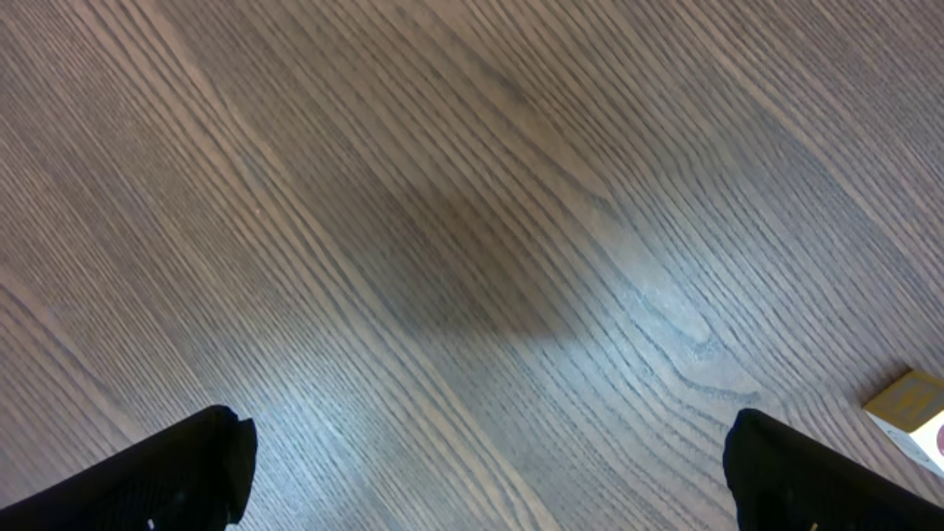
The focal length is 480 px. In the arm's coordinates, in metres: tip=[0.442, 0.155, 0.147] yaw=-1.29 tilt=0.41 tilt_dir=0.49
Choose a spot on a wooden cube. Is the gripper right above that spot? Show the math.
Wooden cube: pixel (906, 410)
Where the gripper would land: (498, 315)
Error right in the picture ≈ 0.182 m
Error up in the picture ≈ -0.034 m
Picture right, in the arm's axes = (cos(yaw), sin(yaw)) = (cos(-1.29), sin(-1.29)) = (0.277, -0.961)
Picture up, in the arm's axes = (-sin(yaw), cos(yaw)) = (0.961, 0.277)
Move = error right × picture right + error up × picture up = 0.182 × (0.277, -0.961) + (-0.034) × (0.961, 0.277) = (0.018, -0.184) m
New position = tip + move = (0.442, 0.155) + (0.018, -0.184) = (0.460, -0.029) m
Distance to move = √(0.018² + (-0.184)²) = 0.185 m
Lined up (within 0.02 m)? 0.185 ≥ 0.02, so no
